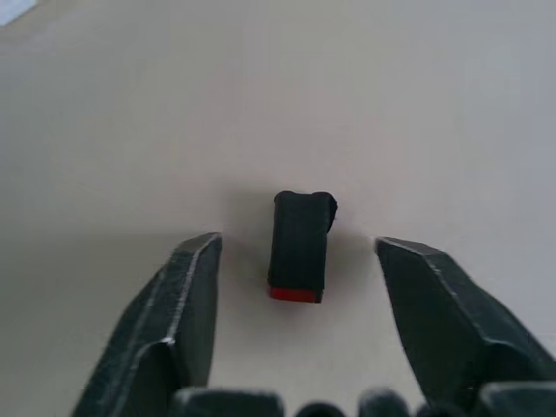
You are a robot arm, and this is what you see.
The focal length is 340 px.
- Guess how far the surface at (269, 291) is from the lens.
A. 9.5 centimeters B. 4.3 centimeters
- A
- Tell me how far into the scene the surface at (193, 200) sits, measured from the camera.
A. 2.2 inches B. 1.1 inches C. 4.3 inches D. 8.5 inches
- C
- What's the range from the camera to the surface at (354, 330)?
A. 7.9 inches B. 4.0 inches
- B
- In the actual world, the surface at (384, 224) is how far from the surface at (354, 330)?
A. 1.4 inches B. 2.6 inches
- A
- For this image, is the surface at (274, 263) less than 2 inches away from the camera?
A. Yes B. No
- B
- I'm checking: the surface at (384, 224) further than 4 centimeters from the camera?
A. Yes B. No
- A
